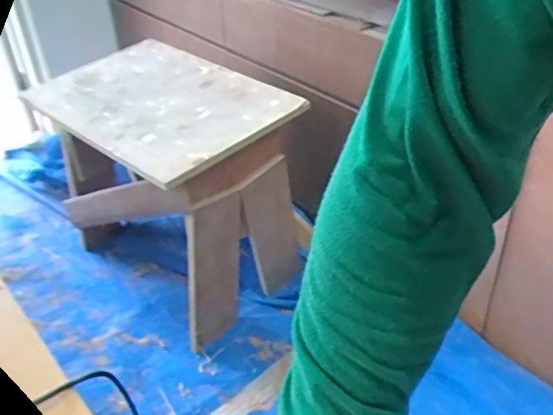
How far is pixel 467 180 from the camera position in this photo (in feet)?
1.06

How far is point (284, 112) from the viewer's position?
4.246 ft

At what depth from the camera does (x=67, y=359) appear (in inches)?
54.24

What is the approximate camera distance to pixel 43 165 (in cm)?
184.3

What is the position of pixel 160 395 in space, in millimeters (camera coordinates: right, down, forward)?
(-263, 426, 1315)

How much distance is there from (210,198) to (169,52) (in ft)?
1.59

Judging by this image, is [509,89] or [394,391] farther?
[394,391]

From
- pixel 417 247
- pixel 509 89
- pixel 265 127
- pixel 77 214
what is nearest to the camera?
pixel 509 89

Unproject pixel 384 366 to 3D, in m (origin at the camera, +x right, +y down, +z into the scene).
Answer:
(0.064, 0.095, 0.346)

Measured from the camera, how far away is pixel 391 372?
1.138ft

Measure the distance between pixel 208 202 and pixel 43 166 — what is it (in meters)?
0.87

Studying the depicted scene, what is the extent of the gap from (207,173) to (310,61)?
39.8cm

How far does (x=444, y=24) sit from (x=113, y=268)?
1484 millimetres

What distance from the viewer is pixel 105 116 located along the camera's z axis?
49.12 inches

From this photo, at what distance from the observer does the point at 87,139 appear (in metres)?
1.23

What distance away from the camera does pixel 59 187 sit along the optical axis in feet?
5.96

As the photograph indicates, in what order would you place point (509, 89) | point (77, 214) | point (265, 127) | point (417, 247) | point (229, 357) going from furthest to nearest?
point (77, 214), point (229, 357), point (265, 127), point (417, 247), point (509, 89)

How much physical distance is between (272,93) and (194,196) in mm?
321

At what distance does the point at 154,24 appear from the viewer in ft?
5.26

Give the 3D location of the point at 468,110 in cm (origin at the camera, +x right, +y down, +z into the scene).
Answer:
(9.3, -4.7, 28.0)

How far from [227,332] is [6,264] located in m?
0.65

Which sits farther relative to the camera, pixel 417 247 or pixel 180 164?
pixel 180 164

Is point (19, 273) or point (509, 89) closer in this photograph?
point (509, 89)
